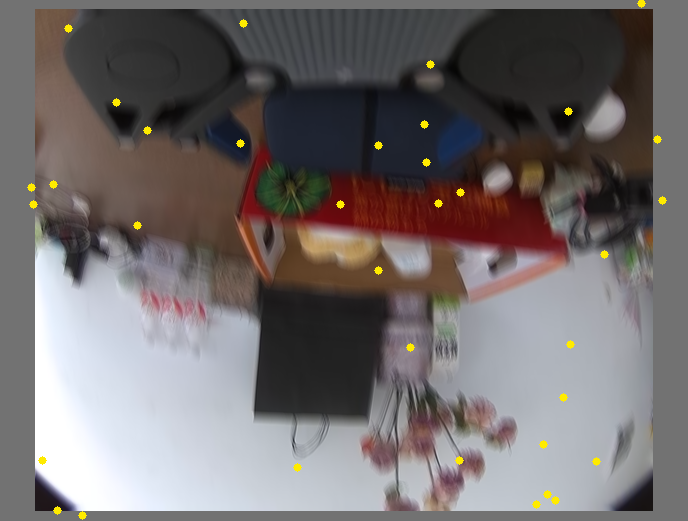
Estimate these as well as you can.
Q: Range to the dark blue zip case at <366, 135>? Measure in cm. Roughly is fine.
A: 17
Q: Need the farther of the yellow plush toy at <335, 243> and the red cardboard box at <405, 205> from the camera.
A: yellow plush toy
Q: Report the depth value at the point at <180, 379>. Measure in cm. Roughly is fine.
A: 54
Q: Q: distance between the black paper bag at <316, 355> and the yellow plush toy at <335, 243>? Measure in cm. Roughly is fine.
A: 36
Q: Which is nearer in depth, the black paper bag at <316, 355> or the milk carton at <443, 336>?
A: black paper bag
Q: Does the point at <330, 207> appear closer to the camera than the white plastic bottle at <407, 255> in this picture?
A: Yes.
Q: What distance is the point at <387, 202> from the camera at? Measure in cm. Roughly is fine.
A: 22
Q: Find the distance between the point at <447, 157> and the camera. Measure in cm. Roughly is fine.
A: 11
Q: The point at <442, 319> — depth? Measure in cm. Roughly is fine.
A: 66
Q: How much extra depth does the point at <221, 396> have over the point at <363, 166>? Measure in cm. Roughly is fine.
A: 37
